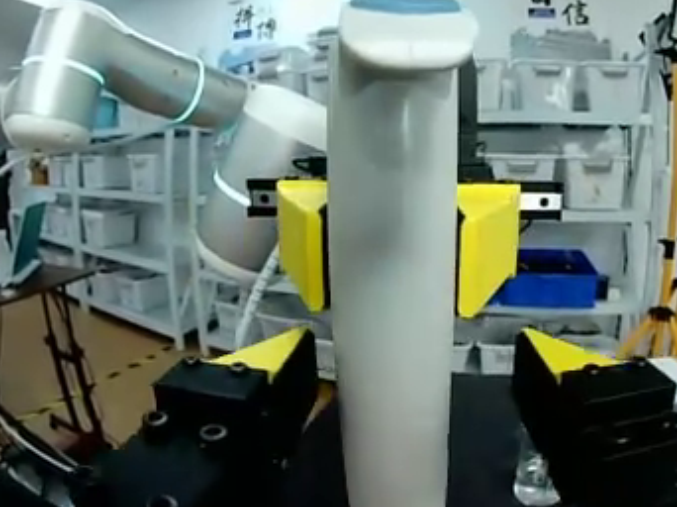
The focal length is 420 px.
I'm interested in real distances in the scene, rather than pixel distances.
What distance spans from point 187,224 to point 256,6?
1.566 m

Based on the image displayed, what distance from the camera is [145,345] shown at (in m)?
2.523

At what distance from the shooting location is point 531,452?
0.348m

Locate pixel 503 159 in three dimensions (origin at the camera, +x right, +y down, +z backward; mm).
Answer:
(656, -369, -1543)

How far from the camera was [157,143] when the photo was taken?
116.15 inches

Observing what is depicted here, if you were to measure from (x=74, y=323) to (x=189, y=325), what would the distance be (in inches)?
42.58

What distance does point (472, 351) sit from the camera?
185.9cm

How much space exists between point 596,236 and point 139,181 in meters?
2.746

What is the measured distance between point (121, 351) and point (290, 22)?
2.393m

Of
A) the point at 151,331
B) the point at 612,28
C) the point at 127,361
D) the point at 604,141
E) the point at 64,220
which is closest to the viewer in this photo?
the point at 604,141

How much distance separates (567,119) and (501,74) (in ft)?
1.138

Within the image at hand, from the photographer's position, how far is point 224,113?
24.49 inches

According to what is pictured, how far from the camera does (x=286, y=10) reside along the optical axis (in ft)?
8.034

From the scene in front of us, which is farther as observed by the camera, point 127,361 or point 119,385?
point 127,361

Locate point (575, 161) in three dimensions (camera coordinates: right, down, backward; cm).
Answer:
(94.3, -35.2, -145.3)

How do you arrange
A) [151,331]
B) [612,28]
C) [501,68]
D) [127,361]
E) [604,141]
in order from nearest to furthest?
[604,141] < [501,68] < [612,28] < [127,361] < [151,331]

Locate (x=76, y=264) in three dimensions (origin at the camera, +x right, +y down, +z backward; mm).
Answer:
(-2156, 182, -2933)

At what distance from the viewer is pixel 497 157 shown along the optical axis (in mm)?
1549

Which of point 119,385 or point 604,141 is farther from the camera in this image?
point 119,385

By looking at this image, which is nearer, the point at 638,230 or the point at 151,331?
the point at 638,230

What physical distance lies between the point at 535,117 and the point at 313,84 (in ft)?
3.467

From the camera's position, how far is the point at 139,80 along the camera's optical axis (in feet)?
1.590

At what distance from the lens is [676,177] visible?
122.0cm
